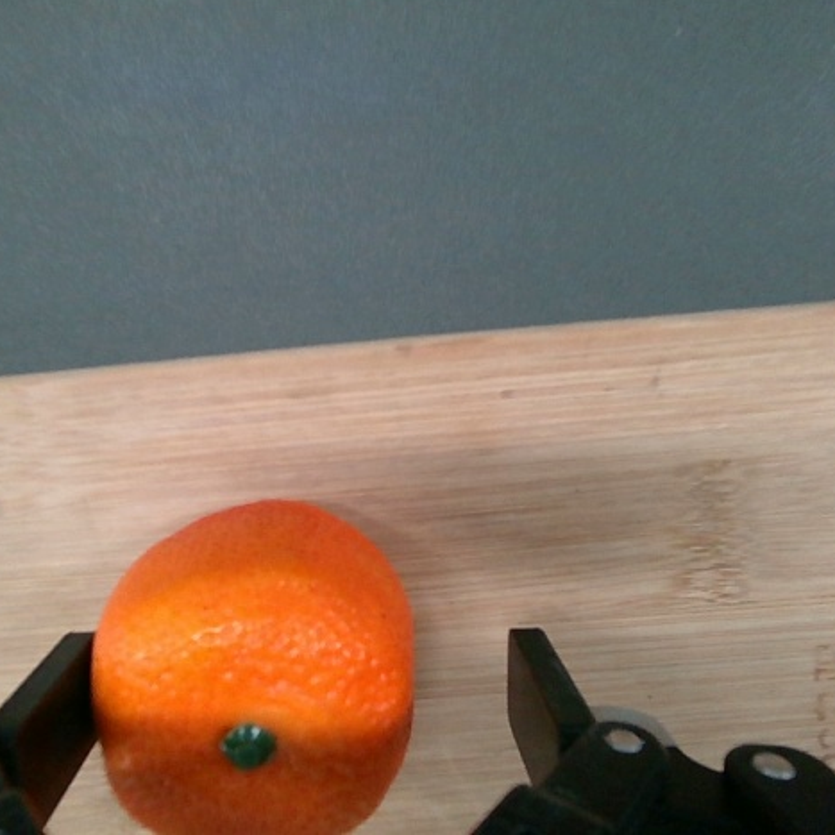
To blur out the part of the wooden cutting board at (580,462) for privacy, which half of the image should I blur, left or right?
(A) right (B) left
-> A
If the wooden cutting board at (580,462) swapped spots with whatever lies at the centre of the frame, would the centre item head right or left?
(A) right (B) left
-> A
